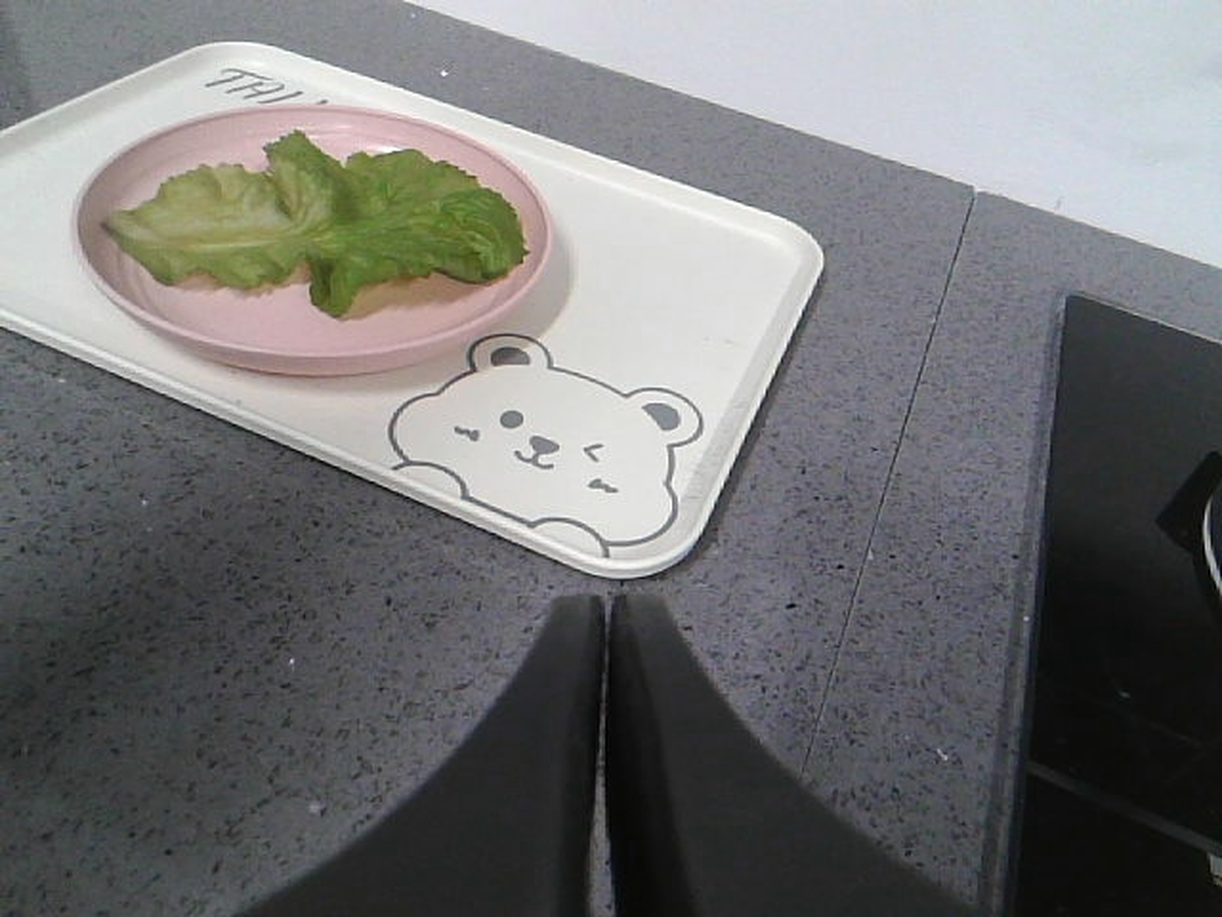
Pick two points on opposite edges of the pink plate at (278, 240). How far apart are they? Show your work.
True span ≈ 19.2 cm
Opposite edges: (77, 240), (550, 240)
Span in pixels = 550 - 77 = 473 px
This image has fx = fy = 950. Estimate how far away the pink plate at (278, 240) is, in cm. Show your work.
Distance = focal length * true span / span in pixels = 950 * 19.2 / 473 = 38.6 cm
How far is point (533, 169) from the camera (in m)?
0.528
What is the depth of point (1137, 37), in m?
0.528
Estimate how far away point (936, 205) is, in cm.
58.2
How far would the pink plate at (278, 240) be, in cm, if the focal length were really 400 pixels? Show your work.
Distance = focal length * true span / span in pixels = 400 * 19.2 / 473 = 16.2 cm
